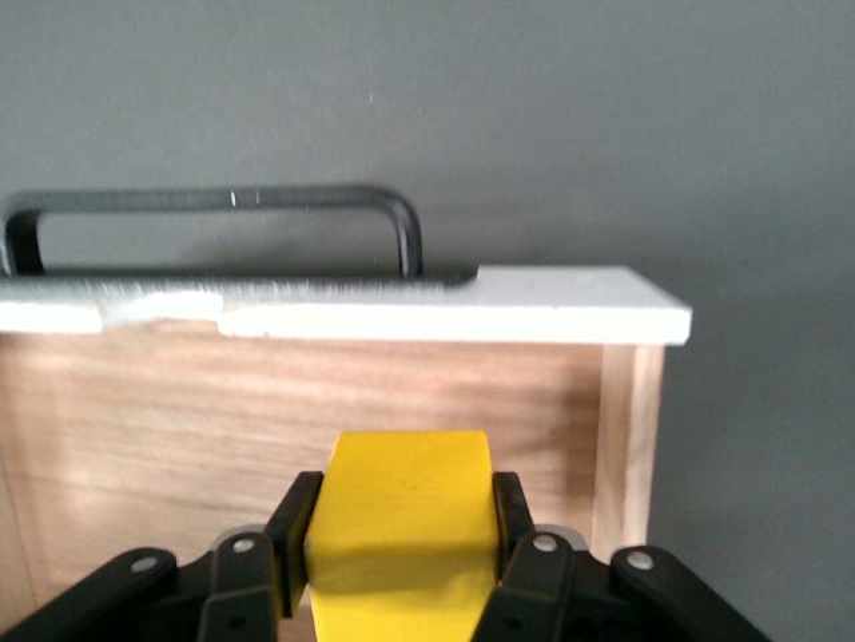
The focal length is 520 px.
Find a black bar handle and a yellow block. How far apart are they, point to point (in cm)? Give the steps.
Black bar handle: pixel (22, 257), depth ≈ 18.7 cm
Yellow block: pixel (402, 538), depth ≈ 12.9 cm
Gap in the image plane ≈ 16.2 cm
Depth gap = 18.7 − 12.9 = 5.8 cm
Total distance = √(gap in the image plane² + depth gap²) = √(16.2² + 5.8²) = 17.2 cm
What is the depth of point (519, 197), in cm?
31.2
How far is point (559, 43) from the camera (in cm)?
28.6
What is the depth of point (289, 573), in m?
0.13
